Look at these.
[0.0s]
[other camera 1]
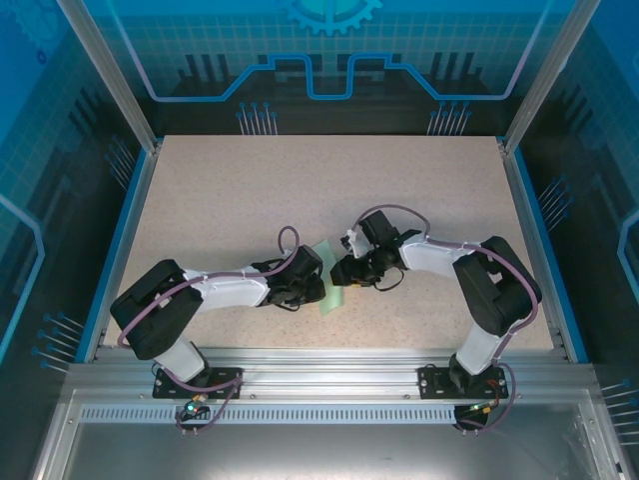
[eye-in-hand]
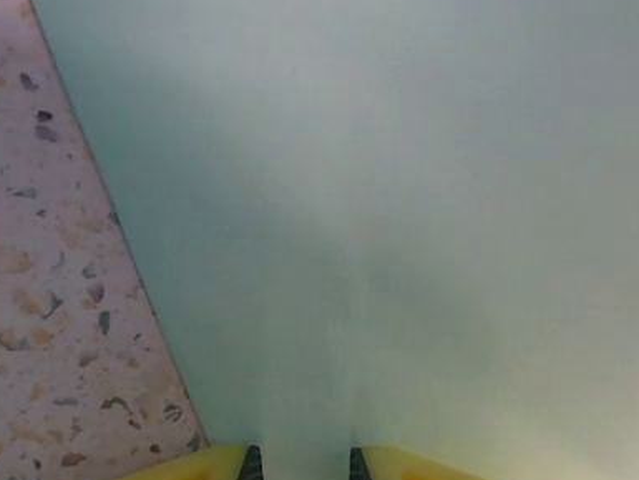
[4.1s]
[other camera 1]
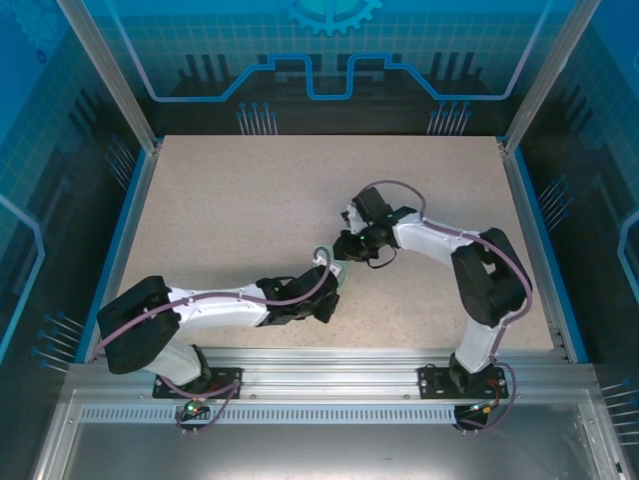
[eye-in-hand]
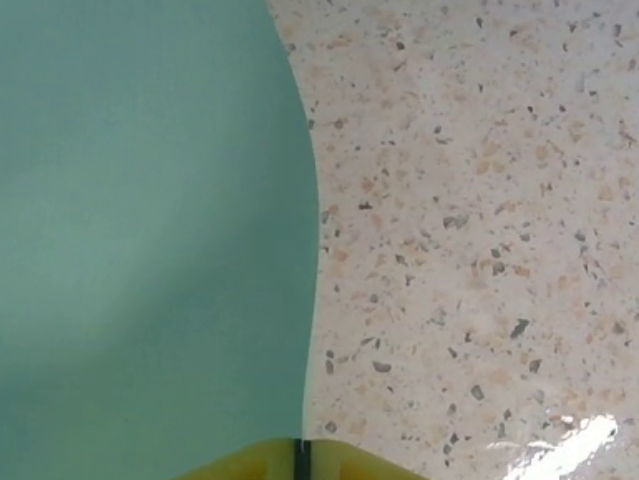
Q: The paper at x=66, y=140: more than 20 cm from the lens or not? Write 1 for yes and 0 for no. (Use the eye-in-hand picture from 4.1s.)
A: 0
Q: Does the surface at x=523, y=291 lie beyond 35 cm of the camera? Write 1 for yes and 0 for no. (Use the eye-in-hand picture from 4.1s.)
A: 0
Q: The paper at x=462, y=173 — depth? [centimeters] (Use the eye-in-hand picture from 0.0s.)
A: 9.8
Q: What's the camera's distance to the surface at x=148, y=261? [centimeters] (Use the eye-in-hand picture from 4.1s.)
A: 13.7
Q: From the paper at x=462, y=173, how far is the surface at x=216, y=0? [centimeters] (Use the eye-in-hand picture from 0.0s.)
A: 4.4
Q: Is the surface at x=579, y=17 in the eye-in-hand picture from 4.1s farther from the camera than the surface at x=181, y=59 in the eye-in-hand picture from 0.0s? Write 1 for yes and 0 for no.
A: 1
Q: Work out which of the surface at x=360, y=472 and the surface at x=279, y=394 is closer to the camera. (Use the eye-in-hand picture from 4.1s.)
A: surface at x=360, y=472
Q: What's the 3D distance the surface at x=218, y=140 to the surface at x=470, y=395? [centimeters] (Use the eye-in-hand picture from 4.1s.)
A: 8.1
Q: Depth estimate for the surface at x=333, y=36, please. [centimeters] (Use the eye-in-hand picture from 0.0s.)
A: 8.5
